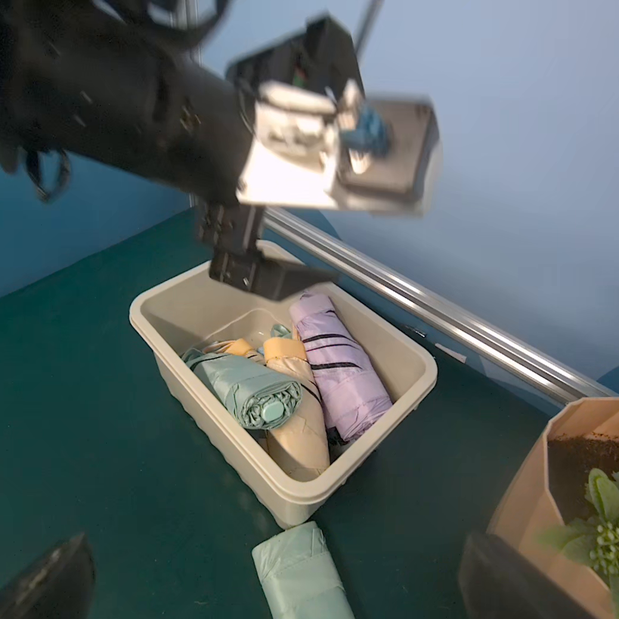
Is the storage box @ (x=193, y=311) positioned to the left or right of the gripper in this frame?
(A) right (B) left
B
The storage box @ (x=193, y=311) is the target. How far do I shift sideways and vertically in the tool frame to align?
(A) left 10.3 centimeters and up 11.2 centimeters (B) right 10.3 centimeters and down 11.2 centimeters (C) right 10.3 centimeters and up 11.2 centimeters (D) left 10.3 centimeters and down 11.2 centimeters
D
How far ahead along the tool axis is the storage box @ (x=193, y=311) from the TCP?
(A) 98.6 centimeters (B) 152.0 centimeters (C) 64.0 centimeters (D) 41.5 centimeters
D
